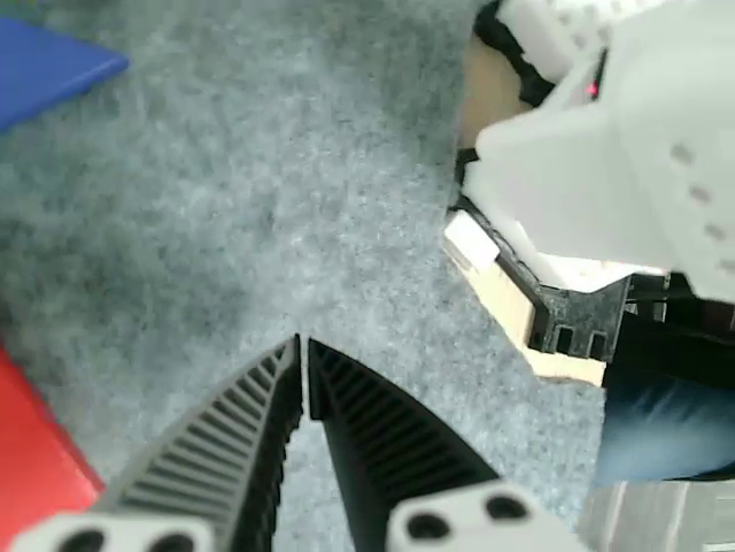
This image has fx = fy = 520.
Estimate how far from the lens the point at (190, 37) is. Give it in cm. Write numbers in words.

fourteen centimetres

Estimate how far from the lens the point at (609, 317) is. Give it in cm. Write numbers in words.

twenty-one centimetres

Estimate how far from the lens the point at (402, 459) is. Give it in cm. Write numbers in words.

nine centimetres

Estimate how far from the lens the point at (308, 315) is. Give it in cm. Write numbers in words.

sixteen centimetres

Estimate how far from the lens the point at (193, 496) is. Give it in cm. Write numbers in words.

eight centimetres

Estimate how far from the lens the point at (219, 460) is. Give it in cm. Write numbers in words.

nine centimetres

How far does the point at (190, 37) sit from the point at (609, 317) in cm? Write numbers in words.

eighteen centimetres

